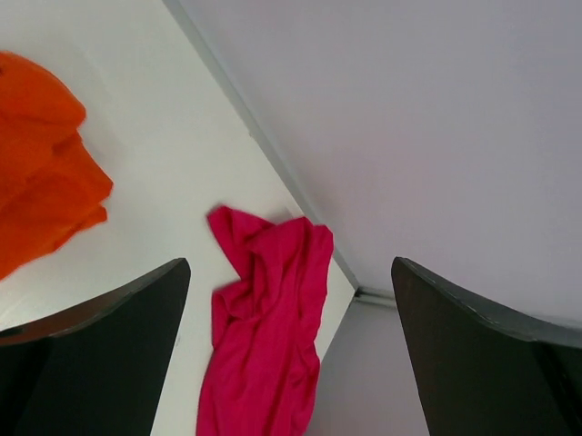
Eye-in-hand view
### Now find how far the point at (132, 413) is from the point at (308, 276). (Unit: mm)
Just about 461 millimeters.

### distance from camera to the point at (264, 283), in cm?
About 51.1 centimeters from the camera.

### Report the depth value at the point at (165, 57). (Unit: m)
Somewhere near 0.432 meters.

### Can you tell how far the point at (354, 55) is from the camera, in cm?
Depth: 38.5 centimeters.

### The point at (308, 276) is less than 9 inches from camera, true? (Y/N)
N

